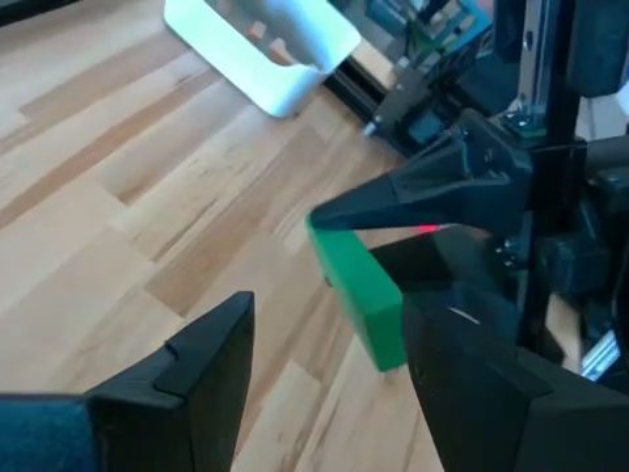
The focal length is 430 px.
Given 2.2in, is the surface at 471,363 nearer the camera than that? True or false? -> false
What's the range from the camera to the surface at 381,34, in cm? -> 252.8cm
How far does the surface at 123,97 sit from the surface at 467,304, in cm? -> 35.0cm
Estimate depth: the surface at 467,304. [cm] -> 19.1cm
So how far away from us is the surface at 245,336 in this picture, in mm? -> 88mm
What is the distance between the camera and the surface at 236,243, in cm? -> 37.7cm
